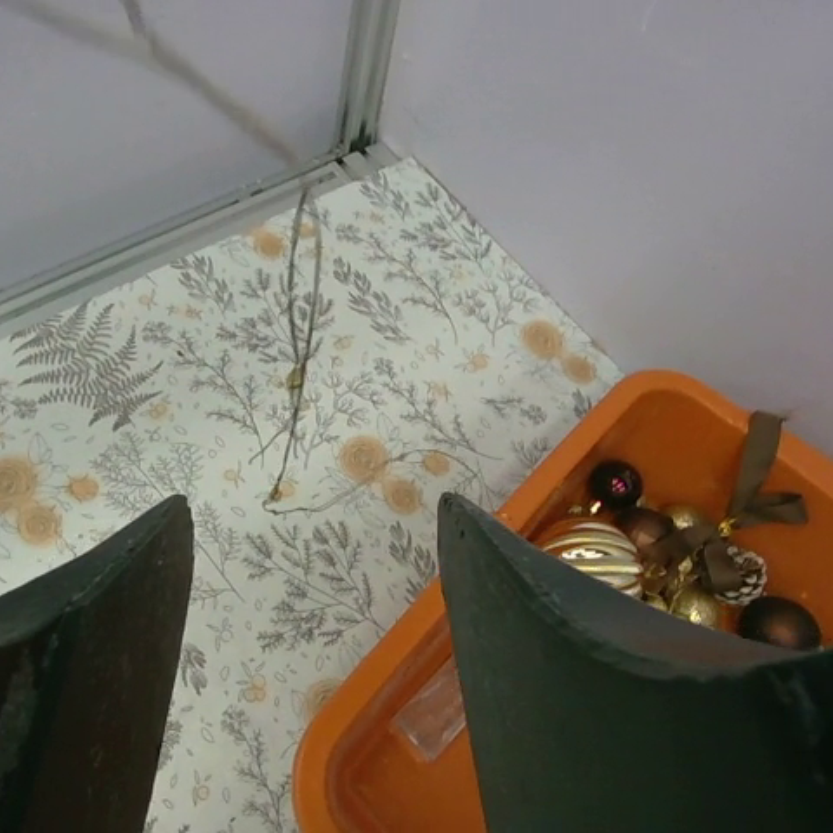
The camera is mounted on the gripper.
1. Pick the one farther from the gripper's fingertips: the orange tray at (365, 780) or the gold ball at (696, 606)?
gold ball
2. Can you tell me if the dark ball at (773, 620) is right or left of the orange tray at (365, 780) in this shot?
right
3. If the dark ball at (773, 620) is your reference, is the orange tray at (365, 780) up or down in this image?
down
